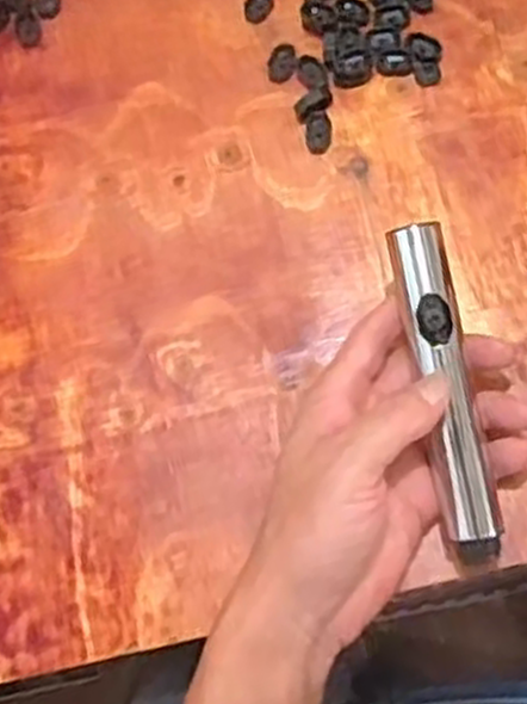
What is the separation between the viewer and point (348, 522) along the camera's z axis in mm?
386

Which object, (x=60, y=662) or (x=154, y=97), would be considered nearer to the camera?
(x=60, y=662)

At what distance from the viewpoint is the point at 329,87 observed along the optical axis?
1.677 ft

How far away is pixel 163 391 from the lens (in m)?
0.484

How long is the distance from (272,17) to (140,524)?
287mm

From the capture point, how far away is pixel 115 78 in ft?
1.745

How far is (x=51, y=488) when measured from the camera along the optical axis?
18.89 inches

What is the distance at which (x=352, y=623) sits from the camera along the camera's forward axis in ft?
1.384

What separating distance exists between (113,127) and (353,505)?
262 millimetres

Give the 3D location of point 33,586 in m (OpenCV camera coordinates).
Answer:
(-0.107, 0.108, 0.470)

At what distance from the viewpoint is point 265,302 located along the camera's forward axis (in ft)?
1.599

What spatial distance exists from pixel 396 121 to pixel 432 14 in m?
0.072

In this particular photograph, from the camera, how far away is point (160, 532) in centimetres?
46.8

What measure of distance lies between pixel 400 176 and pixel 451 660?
0.692 m

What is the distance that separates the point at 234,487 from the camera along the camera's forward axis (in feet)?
1.542

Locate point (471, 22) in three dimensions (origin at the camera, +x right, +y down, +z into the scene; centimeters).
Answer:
(11.9, -18.9, 51.5)

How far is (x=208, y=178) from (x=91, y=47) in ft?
0.363

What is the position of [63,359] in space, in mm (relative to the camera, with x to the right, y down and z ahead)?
(-101, 2, 496)

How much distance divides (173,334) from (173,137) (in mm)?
113

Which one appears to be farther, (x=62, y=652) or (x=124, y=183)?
(x=124, y=183)
